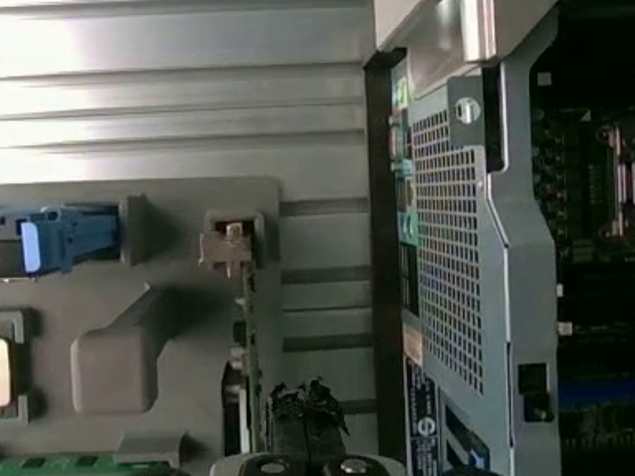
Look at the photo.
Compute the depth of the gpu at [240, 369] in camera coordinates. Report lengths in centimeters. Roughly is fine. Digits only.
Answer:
32
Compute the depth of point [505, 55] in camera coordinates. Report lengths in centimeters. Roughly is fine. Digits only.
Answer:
22
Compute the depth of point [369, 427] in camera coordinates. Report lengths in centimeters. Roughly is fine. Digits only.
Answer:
39
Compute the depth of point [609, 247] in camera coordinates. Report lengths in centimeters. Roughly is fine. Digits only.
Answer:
38
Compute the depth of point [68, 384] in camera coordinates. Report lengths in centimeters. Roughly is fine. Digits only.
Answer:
37
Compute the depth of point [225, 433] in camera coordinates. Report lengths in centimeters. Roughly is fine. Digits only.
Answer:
30
